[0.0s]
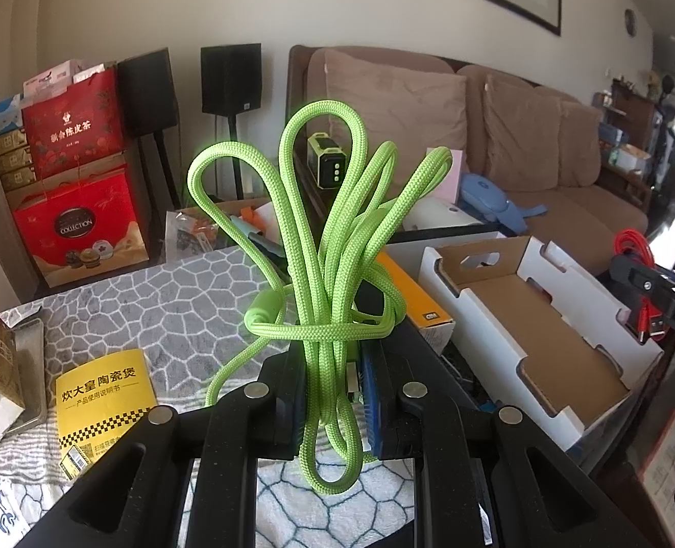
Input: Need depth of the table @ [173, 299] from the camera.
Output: 0.347 metres.
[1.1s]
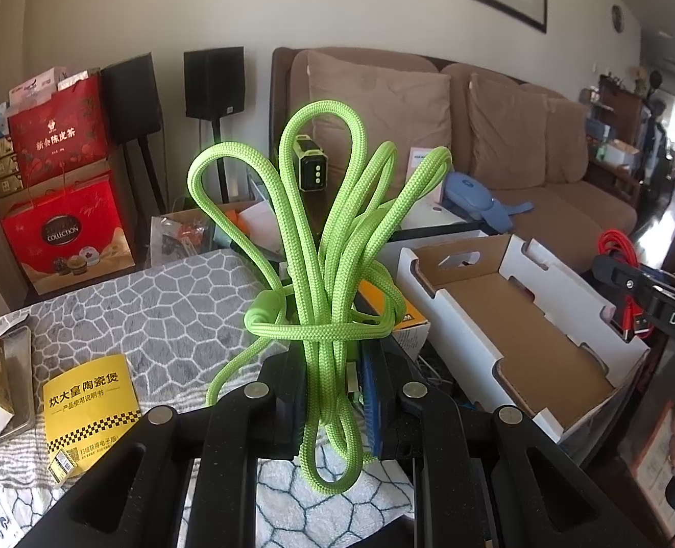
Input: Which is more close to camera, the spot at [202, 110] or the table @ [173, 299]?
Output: The table @ [173, 299].
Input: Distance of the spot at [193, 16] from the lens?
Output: 0.700 metres.
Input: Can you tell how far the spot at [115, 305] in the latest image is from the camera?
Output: 0.331 metres.
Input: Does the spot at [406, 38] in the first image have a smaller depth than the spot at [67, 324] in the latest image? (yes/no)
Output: No.
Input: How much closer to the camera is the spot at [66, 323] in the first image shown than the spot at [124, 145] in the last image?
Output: 0.463 metres.
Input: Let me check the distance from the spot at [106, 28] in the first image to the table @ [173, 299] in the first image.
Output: 1.029 metres.
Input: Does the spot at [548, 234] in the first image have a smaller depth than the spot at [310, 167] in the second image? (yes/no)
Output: No.
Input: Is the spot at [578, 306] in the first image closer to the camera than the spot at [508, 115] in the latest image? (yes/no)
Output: Yes.
